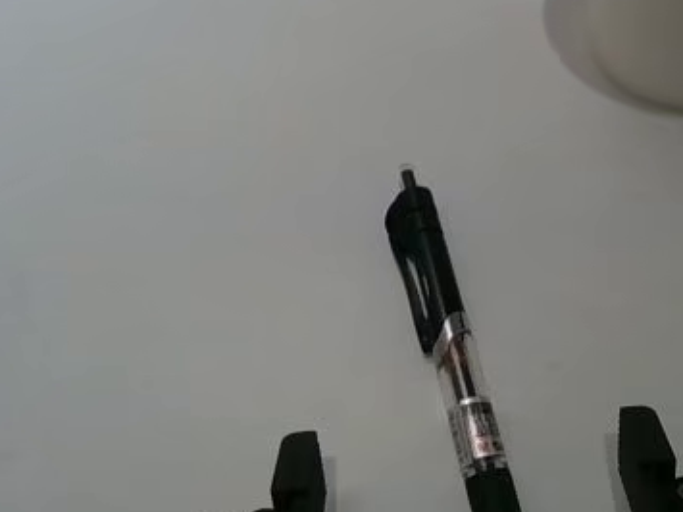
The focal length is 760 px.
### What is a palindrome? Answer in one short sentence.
A palindrome is a word or phrase that reads the same forwards and backwards.

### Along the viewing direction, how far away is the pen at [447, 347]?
roughly 0.216 meters

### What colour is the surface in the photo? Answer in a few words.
Pale grey or off-white

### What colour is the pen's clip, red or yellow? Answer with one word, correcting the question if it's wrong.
Black

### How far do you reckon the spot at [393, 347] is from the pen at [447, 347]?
roughly 0.018 meters

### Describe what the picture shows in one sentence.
A black retractable pen with a clear section lies on a plain pale surface, with two dark gripper tips at the bottom edge and part of a pale rounded object in the top right corner.

